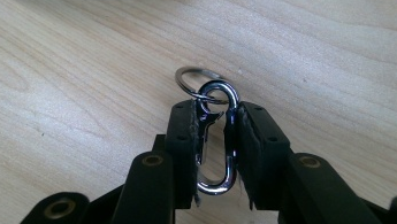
* **range to the shiny metal carabiner clip at pixel (217, 143):** 112 millimetres
* **depth order the point at (298, 189) vs the point at (354, 4) - farther:** the point at (354, 4)
* **straight-line distance the shiny metal carabiner clip at pixel (217, 143) to the point at (292, 197):** 47 millimetres
